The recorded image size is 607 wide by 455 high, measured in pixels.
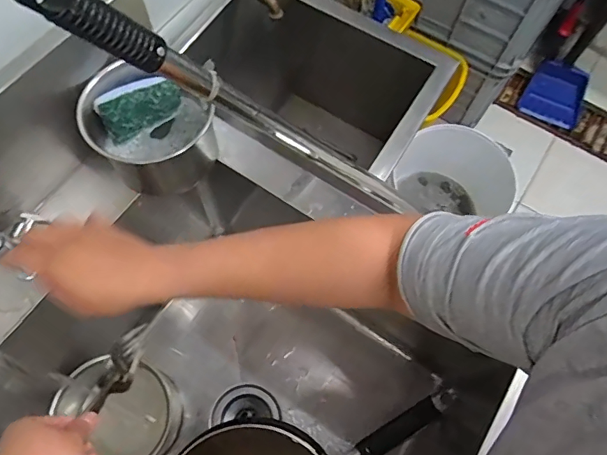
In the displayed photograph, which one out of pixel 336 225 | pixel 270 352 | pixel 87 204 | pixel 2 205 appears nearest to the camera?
pixel 336 225

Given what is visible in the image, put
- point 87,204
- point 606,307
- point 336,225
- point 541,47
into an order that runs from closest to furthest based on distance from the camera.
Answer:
point 606,307
point 336,225
point 87,204
point 541,47

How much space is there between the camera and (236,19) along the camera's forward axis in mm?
1121

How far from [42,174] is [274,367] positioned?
1.554 ft

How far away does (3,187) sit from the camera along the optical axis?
588mm

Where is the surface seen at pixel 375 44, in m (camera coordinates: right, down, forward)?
(0.156, -0.398, 1.029)

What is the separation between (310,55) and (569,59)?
1.04 m

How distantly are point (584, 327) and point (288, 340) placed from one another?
0.64 metres

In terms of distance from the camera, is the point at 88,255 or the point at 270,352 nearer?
the point at 88,255

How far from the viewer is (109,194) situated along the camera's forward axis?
2.178 feet

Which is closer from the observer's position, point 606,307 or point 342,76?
point 606,307

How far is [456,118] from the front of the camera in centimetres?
152.5

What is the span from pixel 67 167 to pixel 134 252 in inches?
11.09

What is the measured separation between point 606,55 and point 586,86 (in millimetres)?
113

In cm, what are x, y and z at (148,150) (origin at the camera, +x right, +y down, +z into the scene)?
(-19.8, -9.9, 60.4)

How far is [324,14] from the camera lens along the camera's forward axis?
102.4 cm

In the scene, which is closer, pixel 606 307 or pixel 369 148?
pixel 606 307

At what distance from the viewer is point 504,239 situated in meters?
0.33

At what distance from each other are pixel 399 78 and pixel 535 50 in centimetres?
81.8

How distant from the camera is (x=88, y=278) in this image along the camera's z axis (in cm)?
40.8

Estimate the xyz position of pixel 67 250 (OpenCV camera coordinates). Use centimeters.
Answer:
(-21.1, 2.0, 42.2)

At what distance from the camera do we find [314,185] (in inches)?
24.73

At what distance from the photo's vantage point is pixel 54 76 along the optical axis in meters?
0.57
